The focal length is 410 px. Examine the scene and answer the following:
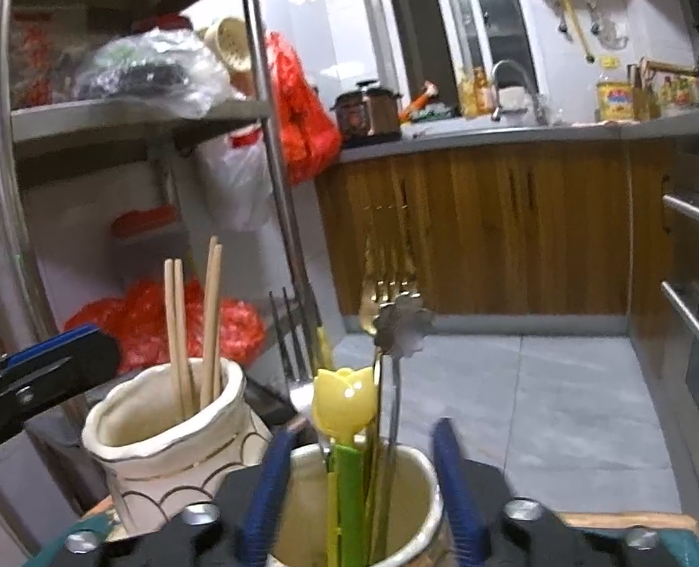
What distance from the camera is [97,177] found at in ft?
2.57

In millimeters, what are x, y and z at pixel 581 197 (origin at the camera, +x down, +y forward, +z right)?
(-322, 1247, 799)

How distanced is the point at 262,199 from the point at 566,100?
146.7 cm

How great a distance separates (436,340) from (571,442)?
771 mm

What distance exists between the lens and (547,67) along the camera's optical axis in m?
1.59

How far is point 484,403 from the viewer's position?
1157 millimetres

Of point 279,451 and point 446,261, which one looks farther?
point 446,261

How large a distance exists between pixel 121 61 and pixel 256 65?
0.34m

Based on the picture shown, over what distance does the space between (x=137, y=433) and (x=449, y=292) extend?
58.39 inches

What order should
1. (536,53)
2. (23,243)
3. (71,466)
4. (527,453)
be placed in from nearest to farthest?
(23,243) < (71,466) < (527,453) < (536,53)

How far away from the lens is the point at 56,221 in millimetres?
692

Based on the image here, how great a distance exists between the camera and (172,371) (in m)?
0.20

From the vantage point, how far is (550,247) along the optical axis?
1352 mm

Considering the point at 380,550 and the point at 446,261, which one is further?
the point at 446,261

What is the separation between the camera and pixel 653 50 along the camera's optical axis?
1.16m

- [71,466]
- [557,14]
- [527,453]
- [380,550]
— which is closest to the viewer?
[380,550]

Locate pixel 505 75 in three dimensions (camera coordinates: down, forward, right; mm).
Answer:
(-1062, 1760, 753)

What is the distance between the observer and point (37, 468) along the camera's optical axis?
58.7 cm

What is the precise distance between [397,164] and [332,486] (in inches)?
57.21

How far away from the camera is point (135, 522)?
135 mm

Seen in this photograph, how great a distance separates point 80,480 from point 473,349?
1.34 meters

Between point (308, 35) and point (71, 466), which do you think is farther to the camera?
point (308, 35)

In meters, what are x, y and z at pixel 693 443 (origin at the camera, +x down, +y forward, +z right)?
(0.305, 0.577, 0.714)
